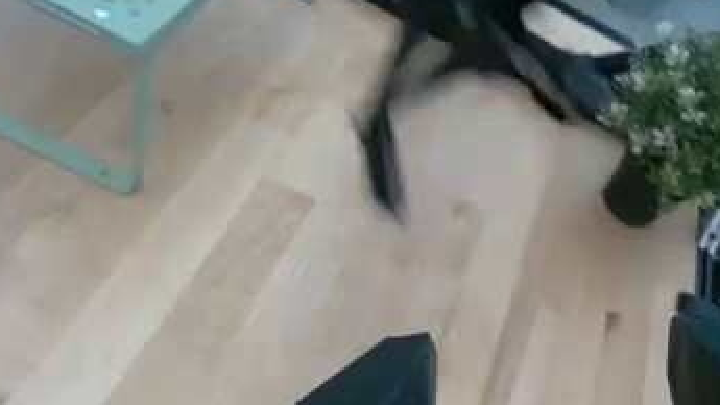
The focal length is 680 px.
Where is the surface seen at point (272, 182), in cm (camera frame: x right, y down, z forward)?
(-7.1, -1.6, 59.3)

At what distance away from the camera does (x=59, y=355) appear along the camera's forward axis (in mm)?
465

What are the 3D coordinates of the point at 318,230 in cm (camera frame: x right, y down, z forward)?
(-3.2, 2.4, 57.5)

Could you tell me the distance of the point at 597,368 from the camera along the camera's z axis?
560mm

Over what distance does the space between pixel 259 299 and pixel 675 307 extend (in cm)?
39.9

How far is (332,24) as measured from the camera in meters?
0.741

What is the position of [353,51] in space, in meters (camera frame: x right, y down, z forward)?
(-0.004, -0.158, 0.723)

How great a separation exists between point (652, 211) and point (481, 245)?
0.630 feet

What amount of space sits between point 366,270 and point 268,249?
0.079m

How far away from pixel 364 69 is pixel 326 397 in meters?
0.651

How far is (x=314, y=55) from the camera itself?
2.305 ft

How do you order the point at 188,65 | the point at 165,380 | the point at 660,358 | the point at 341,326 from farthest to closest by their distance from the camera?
the point at 188,65, the point at 660,358, the point at 341,326, the point at 165,380

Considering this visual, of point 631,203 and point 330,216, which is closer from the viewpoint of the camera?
point 330,216

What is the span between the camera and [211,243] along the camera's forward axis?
21.36 inches

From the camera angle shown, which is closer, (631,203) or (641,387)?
(641,387)

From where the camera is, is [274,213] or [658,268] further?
[658,268]

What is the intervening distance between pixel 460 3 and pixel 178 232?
0.290 metres

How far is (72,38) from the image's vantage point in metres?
0.629

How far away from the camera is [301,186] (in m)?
0.598

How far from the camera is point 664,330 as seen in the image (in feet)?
1.987

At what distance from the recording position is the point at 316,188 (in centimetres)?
60.1

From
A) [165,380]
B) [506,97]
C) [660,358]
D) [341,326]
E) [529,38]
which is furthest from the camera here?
[506,97]

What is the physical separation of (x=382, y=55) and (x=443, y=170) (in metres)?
0.157
